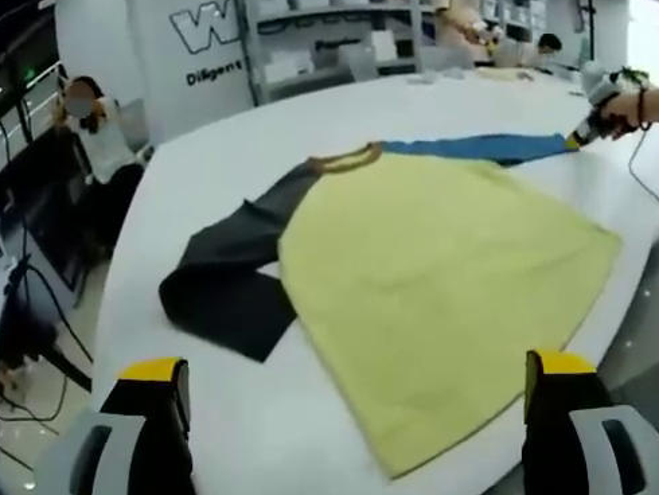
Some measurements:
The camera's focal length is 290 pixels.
Is the garment at [431, 276] nearer to the camera than point [205, 105], or the other way round?
[1] the garment at [431, 276]
[2] point [205, 105]
[1]
At what distance from the camera does point [292, 171] appear?
[1] 68.3 centimetres
[2] 30.1 centimetres
[3] 45.3 centimetres
[4] 103.0 centimetres
[3]
Is the white desk at [256, 441] less than 9 centimetres from the camera?
[1] Yes
[2] No
[2]
Where along the depth axis is point [167, 222], counting from the camera?
[1] 29.0 centimetres
[2] 43.2 centimetres
[3] 19.4 centimetres
[2]
Quick one: point [417, 24] or point [180, 213], which is farther out from the camera?
[1] point [417, 24]
[2] point [180, 213]
[1]
Can you tell if point [256, 203] is more than 20 centimetres away from the camera?
[1] Yes
[2] No
[1]
distance camera point [283, 335]
[1] 24.3 centimetres
[2] 17.1 centimetres
[1]
